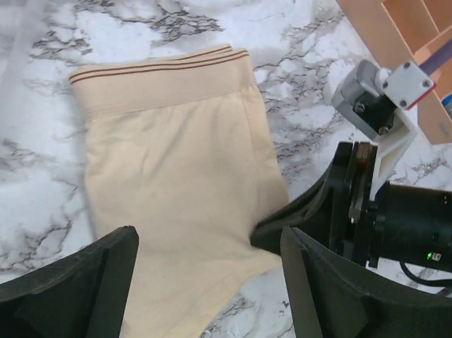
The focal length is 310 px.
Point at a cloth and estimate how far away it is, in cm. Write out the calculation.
Location: (183, 167)
Edges: (157, 60), (215, 314)
Apparent span = sqrt((215 - 157)^2 + (314 - 60)^2) = 261 px
Physical span ≈ 23.1 cm
Distance = focal length * physical span / apparent span = 310 * 23.1 / 261 = 27.4 cm
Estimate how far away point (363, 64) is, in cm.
18.6
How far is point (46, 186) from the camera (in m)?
0.222
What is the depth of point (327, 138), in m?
0.364
